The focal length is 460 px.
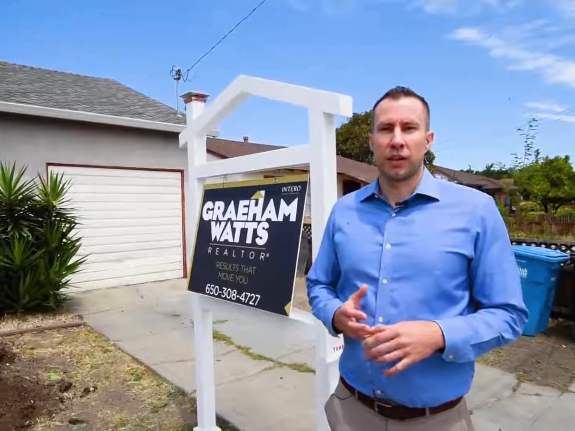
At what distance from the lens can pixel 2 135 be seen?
7.46 metres

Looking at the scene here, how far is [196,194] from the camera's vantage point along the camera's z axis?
10.6ft

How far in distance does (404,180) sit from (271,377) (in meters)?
3.21

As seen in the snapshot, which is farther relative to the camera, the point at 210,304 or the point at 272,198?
the point at 210,304

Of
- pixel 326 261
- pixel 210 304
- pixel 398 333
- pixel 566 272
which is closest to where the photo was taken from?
pixel 398 333

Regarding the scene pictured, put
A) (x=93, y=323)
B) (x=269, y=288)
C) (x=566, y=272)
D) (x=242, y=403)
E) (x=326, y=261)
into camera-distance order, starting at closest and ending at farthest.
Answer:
(x=326, y=261), (x=269, y=288), (x=242, y=403), (x=566, y=272), (x=93, y=323)

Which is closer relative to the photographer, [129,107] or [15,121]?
[15,121]

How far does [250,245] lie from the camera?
2.57 metres

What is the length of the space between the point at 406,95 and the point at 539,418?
3.08 metres

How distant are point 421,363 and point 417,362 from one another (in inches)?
2.3

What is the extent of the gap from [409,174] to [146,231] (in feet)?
27.1

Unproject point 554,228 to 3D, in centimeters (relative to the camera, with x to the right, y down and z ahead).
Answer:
(1031, 50, 1813)

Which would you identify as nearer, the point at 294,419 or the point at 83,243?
the point at 294,419

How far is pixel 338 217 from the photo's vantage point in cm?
177

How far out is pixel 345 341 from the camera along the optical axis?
1.70 metres

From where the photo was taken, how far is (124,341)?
216 inches

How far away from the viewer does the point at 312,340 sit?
5.34m

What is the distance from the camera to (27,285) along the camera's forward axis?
21.0ft

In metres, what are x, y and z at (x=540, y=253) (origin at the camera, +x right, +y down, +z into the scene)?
(2.91, 0.44, 5.40)

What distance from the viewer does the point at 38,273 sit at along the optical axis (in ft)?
21.2

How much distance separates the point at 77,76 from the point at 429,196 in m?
11.4

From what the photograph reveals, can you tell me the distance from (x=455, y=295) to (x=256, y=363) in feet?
11.6

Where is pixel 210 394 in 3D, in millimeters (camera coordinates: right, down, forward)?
(-526, 1224, 3144)
